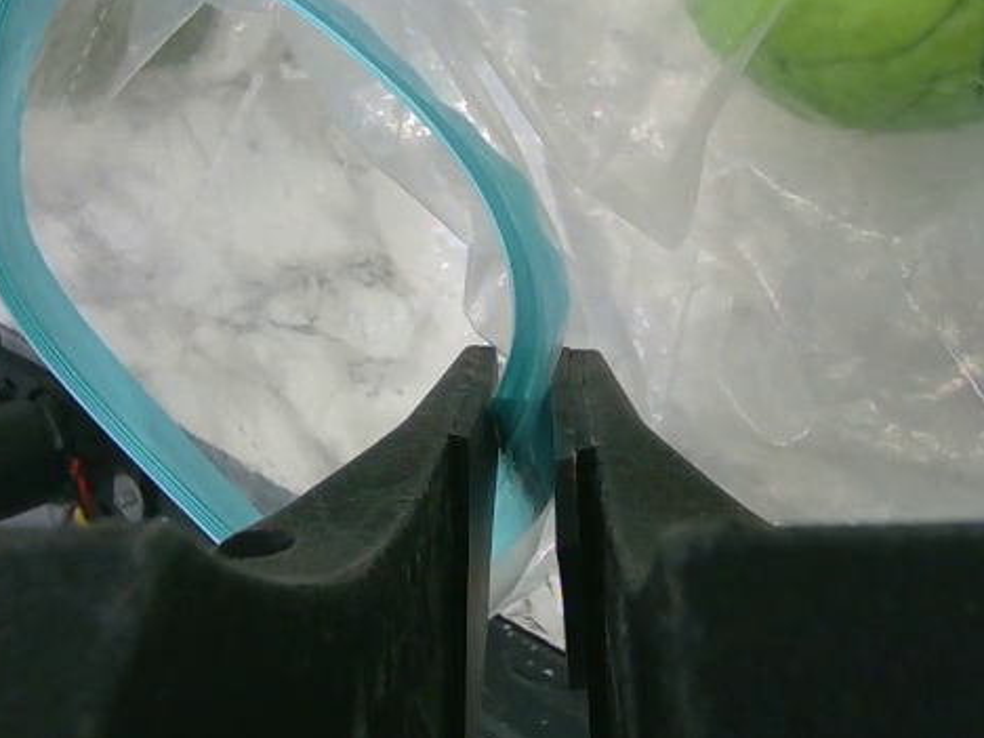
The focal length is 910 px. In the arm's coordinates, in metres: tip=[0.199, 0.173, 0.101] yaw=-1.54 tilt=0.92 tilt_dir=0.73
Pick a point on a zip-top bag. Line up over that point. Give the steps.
Zip-top bag: pixel (852, 312)
Going straight down, the gripper lands at: (785, 264)
Offset right in the image ≈ 0.017 m
Offset up in the image ≈ -0.009 m
Image right, in the arm's axes = (cos(yaw), sin(yaw)) = (cos(-1.54), sin(-1.54)) = (0.031, -1.000)
Image up, in the arm's axes = (-sin(yaw), cos(yaw)) = (1.000, 0.031)
Move = offset right × image right + offset up × image up = 0.017 × (0.031, -1.000) + (-0.009) × (1.000, 0.031) = (-0.008, -0.017) m
Target = tip + move = (0.199, 0.173) + (-0.008, -0.017) = (0.191, 0.156) m
Distance to move = √((-0.008)² + (-0.017)²) = 0.019 m
Lined up before moving (within 0.02 m)? 0.019 < 0.02, so yes
